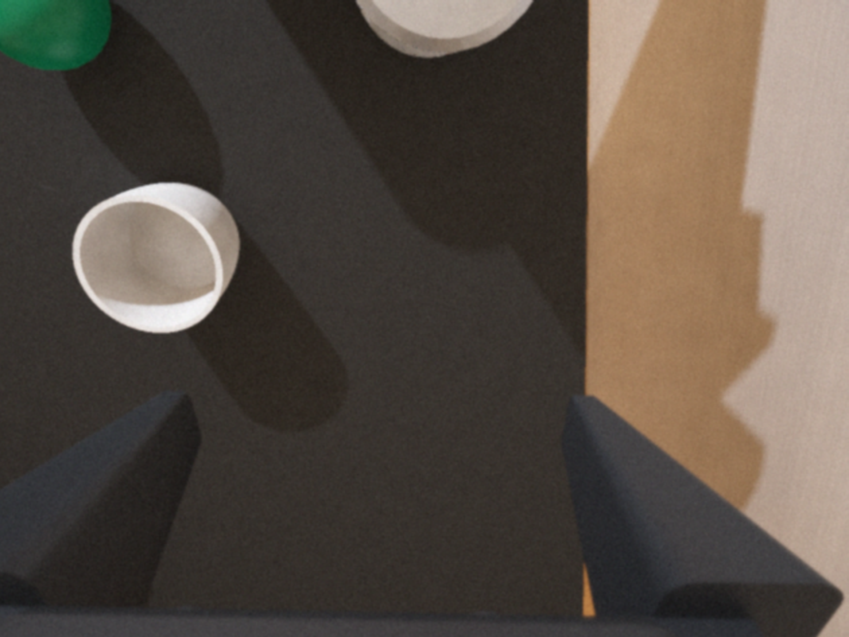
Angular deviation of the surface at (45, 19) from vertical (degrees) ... 55
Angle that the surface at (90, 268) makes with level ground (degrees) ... 89
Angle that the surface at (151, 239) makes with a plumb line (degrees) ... 90
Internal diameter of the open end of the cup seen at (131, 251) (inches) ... 2.6
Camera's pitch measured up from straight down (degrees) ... 24
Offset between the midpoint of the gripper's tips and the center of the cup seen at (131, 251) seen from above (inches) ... 4.8
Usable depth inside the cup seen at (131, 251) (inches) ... 1.9
